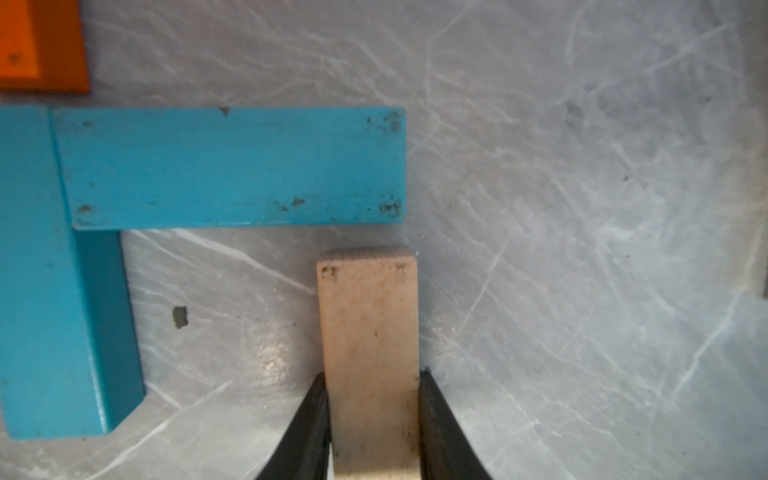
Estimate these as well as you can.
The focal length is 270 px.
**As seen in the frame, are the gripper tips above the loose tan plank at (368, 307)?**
no

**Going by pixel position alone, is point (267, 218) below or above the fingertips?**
above

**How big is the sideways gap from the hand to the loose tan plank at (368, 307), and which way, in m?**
0.003 to the left

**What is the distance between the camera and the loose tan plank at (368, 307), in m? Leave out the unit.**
0.078

